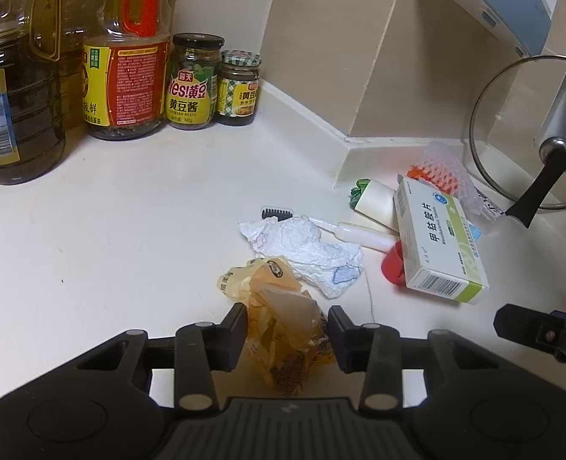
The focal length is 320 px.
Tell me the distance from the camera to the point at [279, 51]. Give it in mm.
400 mm.

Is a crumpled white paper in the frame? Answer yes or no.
yes

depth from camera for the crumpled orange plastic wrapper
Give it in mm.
Roughly 140 mm.

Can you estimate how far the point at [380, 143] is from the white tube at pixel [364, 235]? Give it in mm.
They're about 135 mm apart.

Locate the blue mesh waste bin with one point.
I can't answer that: there isn't a blue mesh waste bin in the photo.

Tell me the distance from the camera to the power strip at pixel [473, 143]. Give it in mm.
I can't spot any power strip.

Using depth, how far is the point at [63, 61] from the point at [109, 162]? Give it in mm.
It comes to 151 mm.

